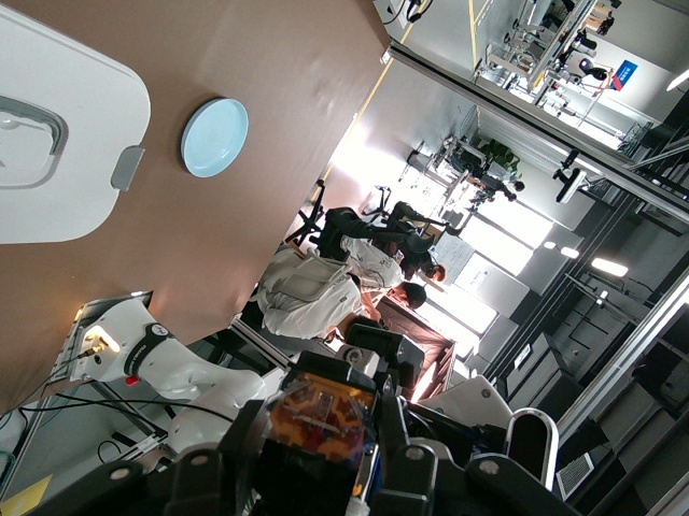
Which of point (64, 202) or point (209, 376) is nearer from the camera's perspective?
point (64, 202)

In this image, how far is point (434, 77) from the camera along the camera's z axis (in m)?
1.361

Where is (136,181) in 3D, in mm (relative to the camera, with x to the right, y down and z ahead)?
(-407, -157, 795)

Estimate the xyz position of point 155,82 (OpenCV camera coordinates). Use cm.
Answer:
(-32.7, -30.7, 70.2)

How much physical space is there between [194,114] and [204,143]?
7.5 centimetres

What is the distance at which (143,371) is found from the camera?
2.944ft

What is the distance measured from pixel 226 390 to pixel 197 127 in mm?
553

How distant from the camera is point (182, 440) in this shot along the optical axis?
813 mm

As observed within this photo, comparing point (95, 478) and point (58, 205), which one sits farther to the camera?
point (58, 205)

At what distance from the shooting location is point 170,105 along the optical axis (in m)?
0.760

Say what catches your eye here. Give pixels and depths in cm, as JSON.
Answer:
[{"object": "box", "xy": [54, 140], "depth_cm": 44.8}]

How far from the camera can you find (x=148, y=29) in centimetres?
63.6

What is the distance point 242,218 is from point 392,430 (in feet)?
3.811

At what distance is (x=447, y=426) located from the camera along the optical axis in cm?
27.4

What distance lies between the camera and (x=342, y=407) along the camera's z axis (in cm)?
14.3

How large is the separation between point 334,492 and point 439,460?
3.7 centimetres

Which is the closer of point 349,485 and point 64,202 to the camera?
point 349,485

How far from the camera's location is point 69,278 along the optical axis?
2.611ft
